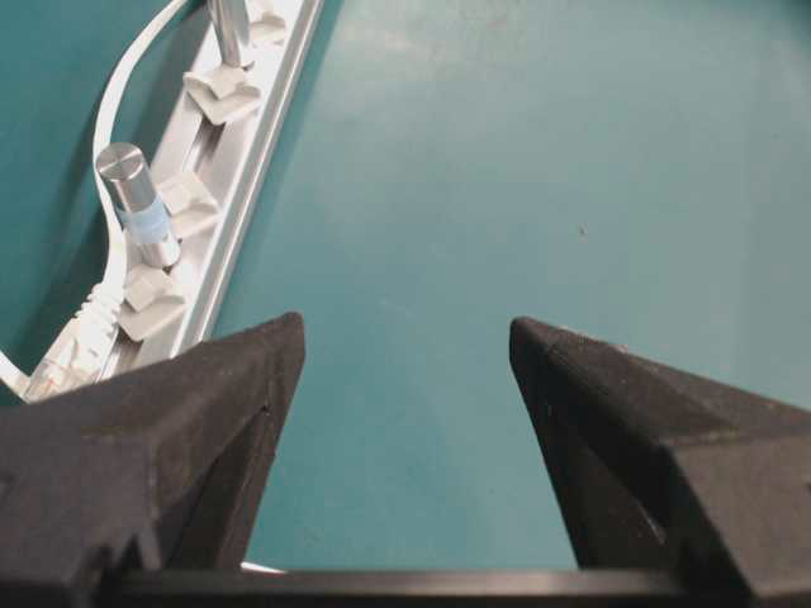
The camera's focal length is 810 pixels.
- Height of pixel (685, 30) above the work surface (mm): 0
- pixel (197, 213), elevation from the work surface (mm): 33
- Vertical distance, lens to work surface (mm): 256
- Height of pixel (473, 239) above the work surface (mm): 0
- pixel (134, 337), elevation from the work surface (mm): 34
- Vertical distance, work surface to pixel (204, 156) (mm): 28
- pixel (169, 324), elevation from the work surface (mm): 31
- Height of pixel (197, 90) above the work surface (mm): 35
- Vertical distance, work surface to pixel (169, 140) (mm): 31
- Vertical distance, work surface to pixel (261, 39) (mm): 32
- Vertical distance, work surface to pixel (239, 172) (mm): 30
